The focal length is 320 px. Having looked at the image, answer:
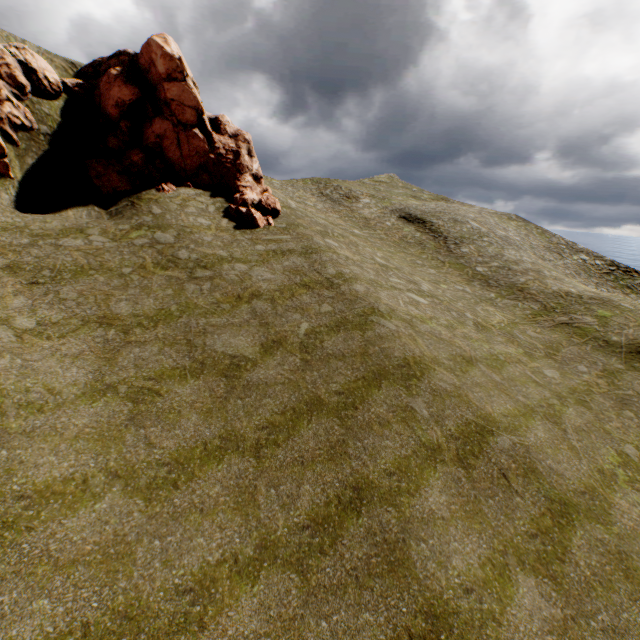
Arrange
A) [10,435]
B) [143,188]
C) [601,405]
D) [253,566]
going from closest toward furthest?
[253,566], [10,435], [601,405], [143,188]

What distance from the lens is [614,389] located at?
16641 millimetres

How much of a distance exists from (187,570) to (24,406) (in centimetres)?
649

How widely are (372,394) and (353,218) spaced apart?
1154 inches

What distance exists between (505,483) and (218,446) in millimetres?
9333

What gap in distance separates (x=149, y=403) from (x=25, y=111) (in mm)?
18776

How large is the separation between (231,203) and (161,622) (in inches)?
818

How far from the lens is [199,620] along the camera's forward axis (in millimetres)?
6895

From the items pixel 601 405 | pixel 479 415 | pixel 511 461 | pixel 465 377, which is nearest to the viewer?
pixel 511 461

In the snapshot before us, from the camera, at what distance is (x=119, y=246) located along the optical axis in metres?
15.7

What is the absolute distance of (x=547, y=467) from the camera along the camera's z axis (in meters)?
11.2

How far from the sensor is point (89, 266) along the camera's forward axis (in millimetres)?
14172

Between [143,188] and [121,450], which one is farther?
[143,188]

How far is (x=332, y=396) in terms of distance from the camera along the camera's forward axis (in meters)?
11.7

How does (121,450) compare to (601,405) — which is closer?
(121,450)

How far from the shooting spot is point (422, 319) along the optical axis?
17078mm

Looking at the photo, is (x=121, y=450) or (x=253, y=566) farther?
(x=121, y=450)

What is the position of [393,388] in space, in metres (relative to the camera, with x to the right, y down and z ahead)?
(2.81, 2.62, 12.25)

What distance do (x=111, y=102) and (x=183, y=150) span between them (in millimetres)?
4663

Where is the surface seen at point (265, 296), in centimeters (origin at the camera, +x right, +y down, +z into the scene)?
(-260, -112, 1527)

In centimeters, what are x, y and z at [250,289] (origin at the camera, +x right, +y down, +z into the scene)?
(-335, -147, 1544)

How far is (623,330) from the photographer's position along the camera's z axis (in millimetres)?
21234

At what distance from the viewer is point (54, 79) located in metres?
18.8
